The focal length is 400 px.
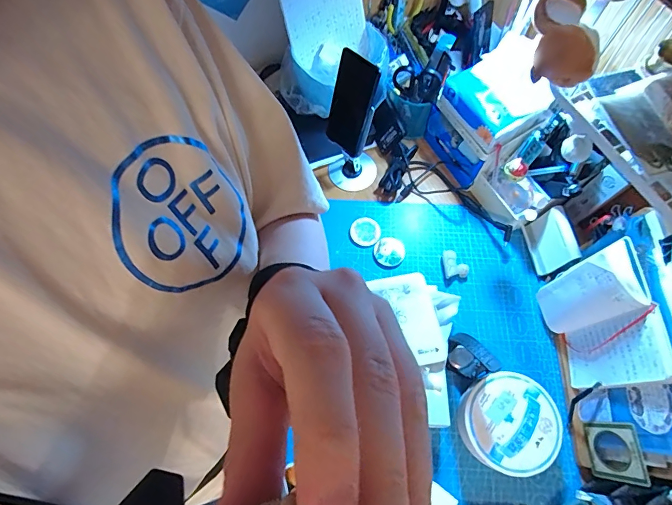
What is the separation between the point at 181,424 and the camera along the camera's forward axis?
308 millimetres

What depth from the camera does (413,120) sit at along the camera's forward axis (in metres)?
0.83

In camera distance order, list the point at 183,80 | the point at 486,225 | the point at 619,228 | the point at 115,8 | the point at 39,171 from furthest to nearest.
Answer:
the point at 486,225, the point at 619,228, the point at 183,80, the point at 115,8, the point at 39,171

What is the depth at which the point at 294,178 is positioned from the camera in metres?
0.33

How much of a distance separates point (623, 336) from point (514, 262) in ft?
0.76

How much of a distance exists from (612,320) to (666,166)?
0.26m

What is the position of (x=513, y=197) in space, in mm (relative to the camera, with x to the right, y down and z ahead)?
(330, -102, 743)

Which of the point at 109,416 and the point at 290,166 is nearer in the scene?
the point at 109,416

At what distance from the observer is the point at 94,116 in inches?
7.66

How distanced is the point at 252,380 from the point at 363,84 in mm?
551

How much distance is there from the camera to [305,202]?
337 mm

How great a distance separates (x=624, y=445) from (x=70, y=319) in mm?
707

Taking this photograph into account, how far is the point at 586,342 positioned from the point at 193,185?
2.133 ft

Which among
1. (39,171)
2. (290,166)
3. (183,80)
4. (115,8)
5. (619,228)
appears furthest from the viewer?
(619,228)

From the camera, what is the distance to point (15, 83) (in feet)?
0.55

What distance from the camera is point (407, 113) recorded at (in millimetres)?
821

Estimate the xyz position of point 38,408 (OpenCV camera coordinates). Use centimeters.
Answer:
(-15.5, 8.1, 20.8)

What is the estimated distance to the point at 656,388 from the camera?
0.51 meters

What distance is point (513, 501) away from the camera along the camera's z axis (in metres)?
0.60

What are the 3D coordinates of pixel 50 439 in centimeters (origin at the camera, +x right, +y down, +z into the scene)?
(-15.4, 10.1, 21.5)

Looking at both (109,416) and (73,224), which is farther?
(109,416)

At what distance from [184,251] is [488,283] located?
2.113 ft
